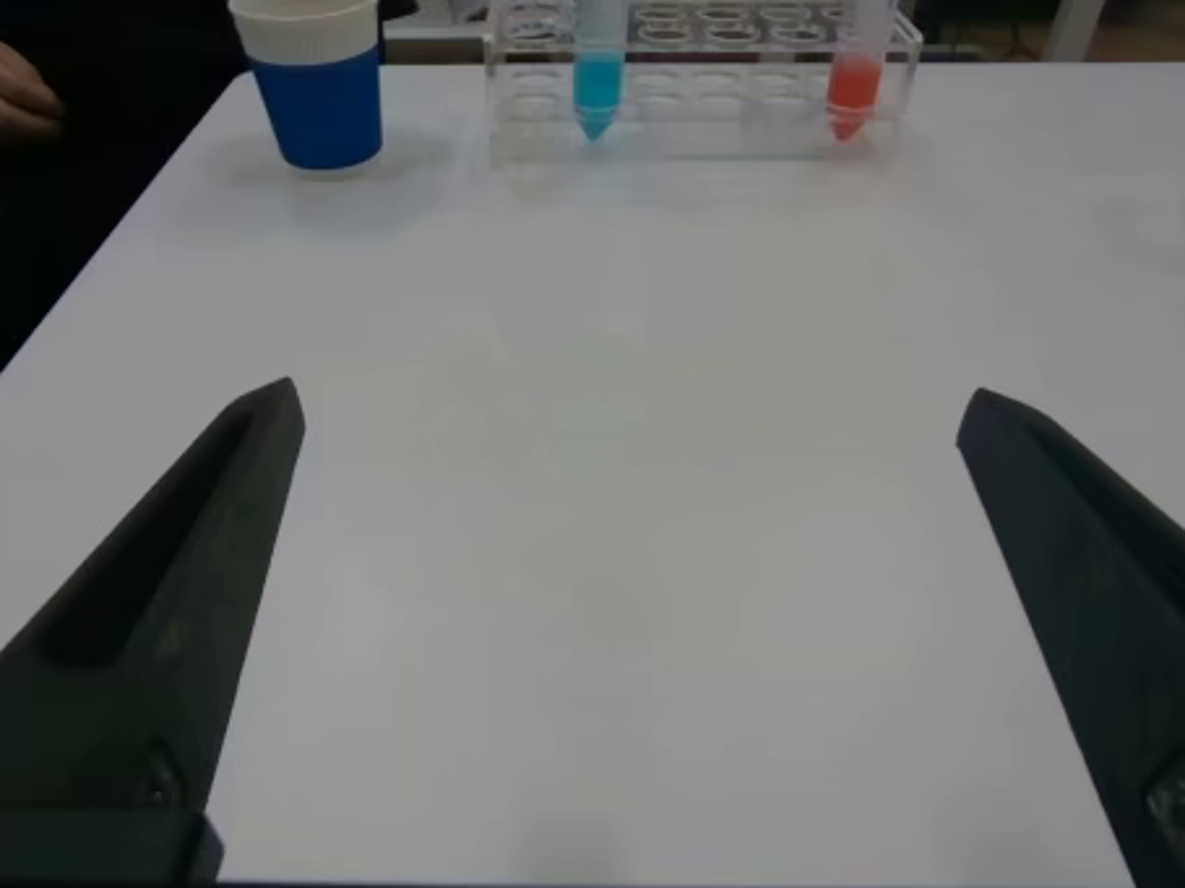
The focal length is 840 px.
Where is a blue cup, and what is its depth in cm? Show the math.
Pixel: (316, 110)
Edges: (256, 78), (378, 74)
Size in pixels = √((378 − 256)² + (78 − 74)²) = 122 px
True size ≈ 6.4 cm
Depth = focal length × true size ÷ size in pixels = 840 × 6.4 ÷ 122 = 44.1 cm
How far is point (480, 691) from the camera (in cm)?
25.4
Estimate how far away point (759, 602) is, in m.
0.277
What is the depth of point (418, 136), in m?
0.525
